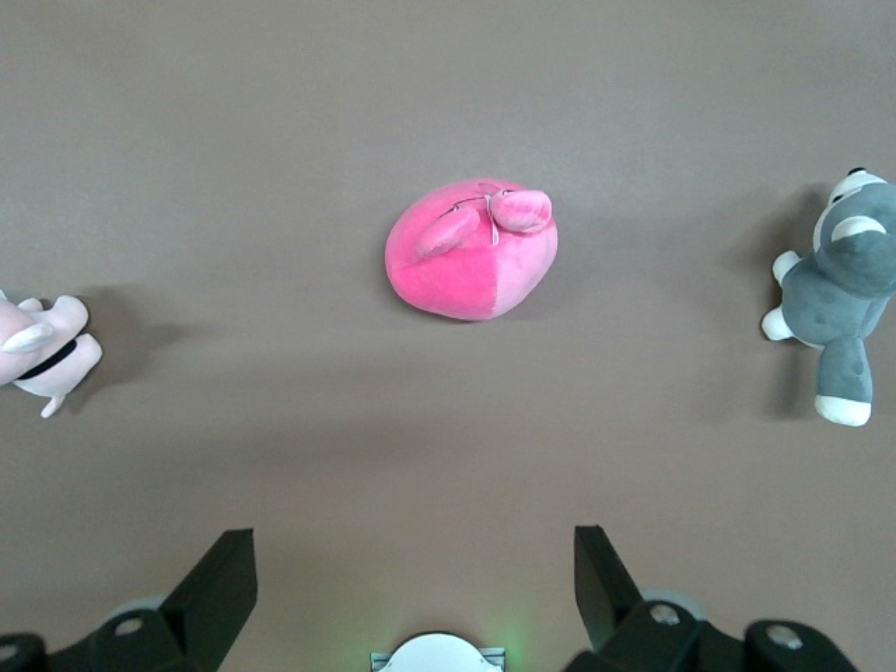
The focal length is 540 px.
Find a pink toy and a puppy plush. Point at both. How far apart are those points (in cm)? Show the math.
Pink toy: at (473, 251), depth ~ 55.1 cm
Puppy plush: at (39, 350), depth ~ 58.0 cm
Gap across the image ~ 47.8 cm
Depth gap = 58.0 - 55.1 = 2.9 cm
Total distance = sqrt(gap across the image**2 + depth gap**2) = sqrt(47.8**2 + 2.9**2) = 47.9 cm
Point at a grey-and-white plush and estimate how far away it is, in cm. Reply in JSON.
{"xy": [842, 286], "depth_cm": 57.8}
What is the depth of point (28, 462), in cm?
69.2
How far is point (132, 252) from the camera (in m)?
0.659
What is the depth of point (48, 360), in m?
0.609
